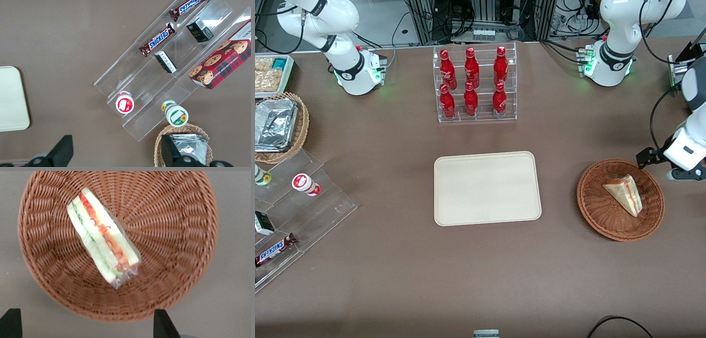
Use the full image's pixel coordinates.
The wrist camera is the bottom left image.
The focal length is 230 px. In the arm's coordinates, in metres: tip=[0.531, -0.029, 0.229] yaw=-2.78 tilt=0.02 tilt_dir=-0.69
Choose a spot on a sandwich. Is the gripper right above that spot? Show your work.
Sandwich: pixel (104, 237)
Where the gripper would land: (96, 270)
Offset right in the image ≈ 0.009 m
Offset up in the image ≈ 0.039 m
Image right, in the arm's axes = (cos(yaw), sin(yaw)) = (cos(-2.78), sin(-2.78)) = (-0.935, -0.354)
Image up, in the arm's axes = (-sin(yaw), cos(yaw)) = (0.354, -0.935)
Move = offset right * image right + offset up * image up = 0.009 * (-0.935, -0.354) + 0.039 * (0.354, -0.935) = (0.005, -0.040) m
Goal = tip + move = (0.531, -0.029) + (0.005, -0.040) = (0.536, -0.069) m
Length of the move = sqrt(0.005^2 + (-0.040)^2) = 0.040 m
Lined up (within 0.02 m)? 0.040 >= 0.02, so no
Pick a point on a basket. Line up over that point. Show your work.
Basket: pixel (174, 186)
Where the gripper would land: (96, 270)
Offset right in the image ≈ 0.119 m
Offset up in the image ≈ 0.108 m
Image right, in the arm's axes = (cos(yaw), sin(yaw)) = (cos(-2.78), sin(-2.78)) = (-0.935, -0.354)
Image up, in the arm's axes = (-sin(yaw), cos(yaw)) = (0.354, -0.935)
Move = offset right * image right + offset up * image up = 0.119 * (-0.935, -0.354) + 0.108 * (0.354, -0.935) = (-0.073, -0.143) m
Goal = tip + move = (0.531, -0.029) + (-0.073, -0.143) = (0.458, -0.172) m
Length of the move = sqrt((-0.073)^2 + (-0.143)^2) = 0.161 m
Lined up before the move (within 0.02 m)? 0.161 >= 0.02, so no
